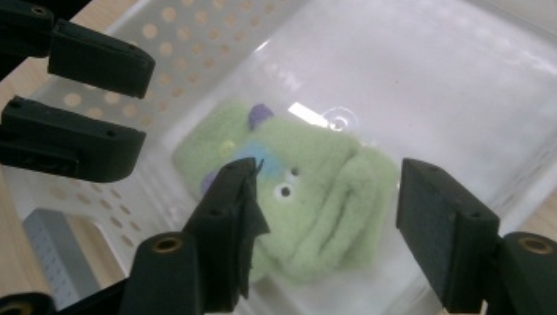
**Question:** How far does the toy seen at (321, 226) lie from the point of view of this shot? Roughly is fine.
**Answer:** Approx. 6 inches.

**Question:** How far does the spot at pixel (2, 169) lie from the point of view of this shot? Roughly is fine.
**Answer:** Approx. 7 inches.

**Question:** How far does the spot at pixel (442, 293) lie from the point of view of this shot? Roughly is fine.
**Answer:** Approx. 3 inches.

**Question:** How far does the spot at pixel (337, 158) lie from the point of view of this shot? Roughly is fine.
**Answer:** Approx. 6 inches.

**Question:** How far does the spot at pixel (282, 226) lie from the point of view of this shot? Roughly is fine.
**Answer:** Approx. 7 inches.

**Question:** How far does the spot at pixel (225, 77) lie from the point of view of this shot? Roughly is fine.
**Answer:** Approx. 10 inches.

